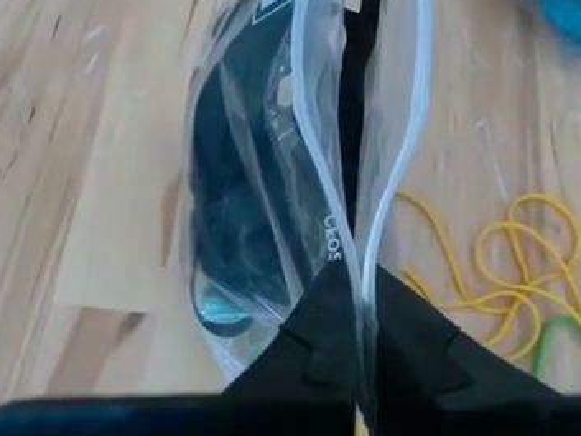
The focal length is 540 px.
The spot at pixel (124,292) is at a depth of 22.5 cm.
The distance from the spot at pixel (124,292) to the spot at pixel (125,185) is 4.9 cm.
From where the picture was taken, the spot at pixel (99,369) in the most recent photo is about 21.5 cm away.
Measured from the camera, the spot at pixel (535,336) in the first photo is 22.5 cm away.
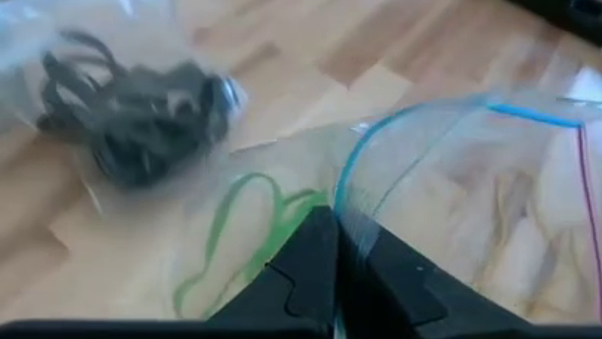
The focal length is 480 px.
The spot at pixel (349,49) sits 44.7 cm from the camera.
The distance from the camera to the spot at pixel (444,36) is 49.2 cm.
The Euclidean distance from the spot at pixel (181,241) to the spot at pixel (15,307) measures 9.5 cm.
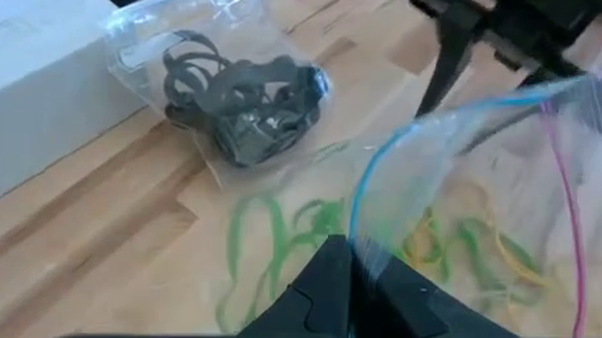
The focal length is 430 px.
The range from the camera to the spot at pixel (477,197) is 33.6 cm.
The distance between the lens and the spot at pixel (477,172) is 35.2 cm.
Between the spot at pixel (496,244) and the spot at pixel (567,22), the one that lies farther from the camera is the spot at pixel (496,244).
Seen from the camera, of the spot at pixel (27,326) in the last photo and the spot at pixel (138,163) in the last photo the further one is the spot at pixel (138,163) in the last photo.
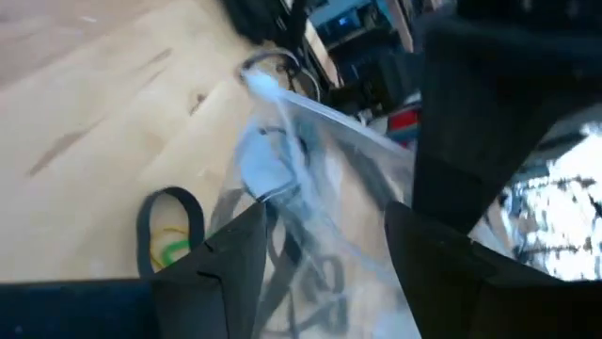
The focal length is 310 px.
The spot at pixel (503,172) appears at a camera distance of 9.4 cm.
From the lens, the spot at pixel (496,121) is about 9.6 cm away.
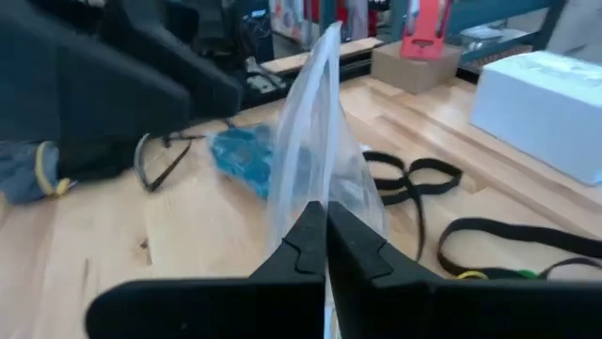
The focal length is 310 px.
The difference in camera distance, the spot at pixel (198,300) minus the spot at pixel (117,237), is -26.7 cm.
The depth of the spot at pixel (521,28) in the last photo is 188.9 cm.
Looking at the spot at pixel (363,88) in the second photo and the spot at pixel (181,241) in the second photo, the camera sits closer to the spot at pixel (181,241) in the second photo.
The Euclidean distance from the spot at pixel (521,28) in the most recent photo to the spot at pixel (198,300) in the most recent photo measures 248.0 cm.
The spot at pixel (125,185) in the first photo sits 24.2 cm from the camera.
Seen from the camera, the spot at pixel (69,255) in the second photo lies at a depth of 27.6 cm.
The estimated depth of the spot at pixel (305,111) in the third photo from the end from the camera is 31.9 cm.
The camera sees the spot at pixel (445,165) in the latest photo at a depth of 34.1 cm.
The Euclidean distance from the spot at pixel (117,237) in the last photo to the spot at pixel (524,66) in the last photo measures 49.2 cm.
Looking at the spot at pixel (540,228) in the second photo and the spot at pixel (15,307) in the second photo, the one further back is the spot at pixel (540,228) in the second photo.
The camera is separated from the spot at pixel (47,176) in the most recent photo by 34.9 cm.
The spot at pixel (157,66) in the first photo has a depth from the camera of 26.4 cm.
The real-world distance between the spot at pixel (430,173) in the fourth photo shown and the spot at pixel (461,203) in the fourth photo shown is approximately 1.3 cm.
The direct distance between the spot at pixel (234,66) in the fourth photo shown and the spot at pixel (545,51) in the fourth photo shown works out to 33.1 cm.
